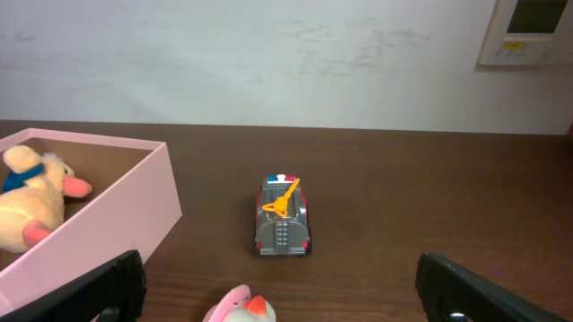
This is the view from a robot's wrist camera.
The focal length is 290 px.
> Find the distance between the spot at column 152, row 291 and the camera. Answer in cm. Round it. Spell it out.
Twenty-seven centimetres
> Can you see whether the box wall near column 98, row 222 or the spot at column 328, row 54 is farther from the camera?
The spot at column 328, row 54
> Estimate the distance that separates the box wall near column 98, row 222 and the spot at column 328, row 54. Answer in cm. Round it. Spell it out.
Forty-seven centimetres
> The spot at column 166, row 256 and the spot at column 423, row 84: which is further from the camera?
The spot at column 423, row 84
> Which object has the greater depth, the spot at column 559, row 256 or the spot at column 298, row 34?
The spot at column 298, row 34
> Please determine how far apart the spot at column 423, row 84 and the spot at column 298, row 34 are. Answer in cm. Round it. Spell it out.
Twenty-six centimetres
